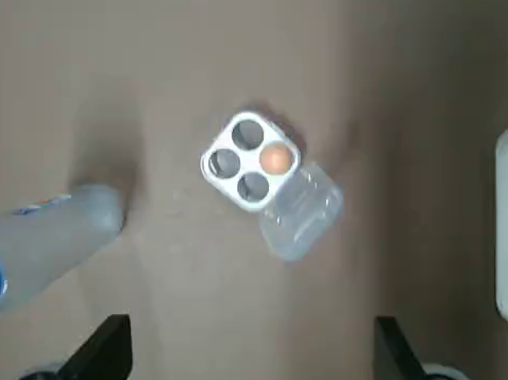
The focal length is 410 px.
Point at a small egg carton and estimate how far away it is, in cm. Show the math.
Location: (231, 167)
Opposite edges: (224, 193), (277, 127)
Span in pixels = √((277 - 224)² + (193 - 127)²) = 85 px
Physical span ≈ 10.7 cm
Depth = focal length · physical span / span in pixels = 410 · 10.7 / 85 = 51.6 cm
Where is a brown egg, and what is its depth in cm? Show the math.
Location: (276, 158)
Opposite edges: (259, 159), (292, 159)
Span in pixels = 292 - 259 = 33 px
Physical span ≈ 4.0 cm
Depth = focal length · physical span / span in pixels = 410 · 4.0 / 33 = 49.7 cm
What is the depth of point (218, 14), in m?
0.521
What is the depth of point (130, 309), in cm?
58.8
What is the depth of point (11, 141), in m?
0.554
